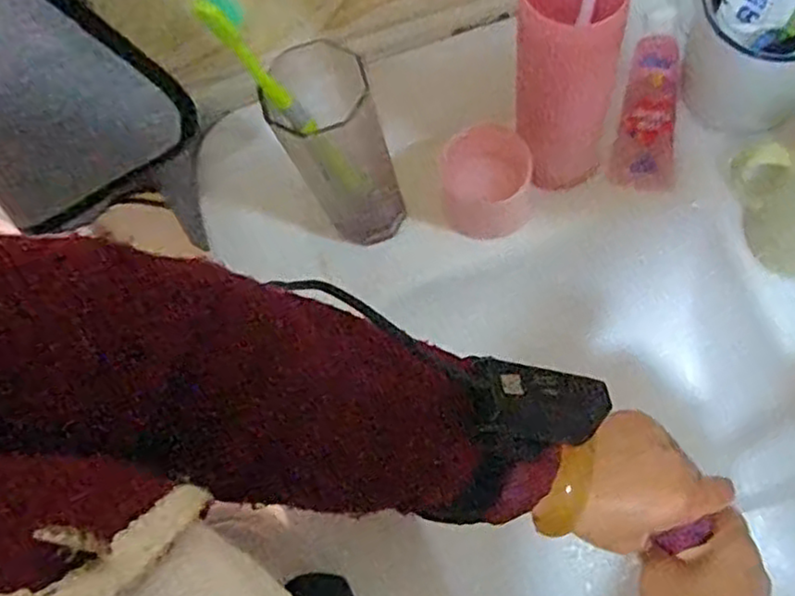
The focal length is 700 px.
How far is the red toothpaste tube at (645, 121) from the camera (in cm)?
50.9
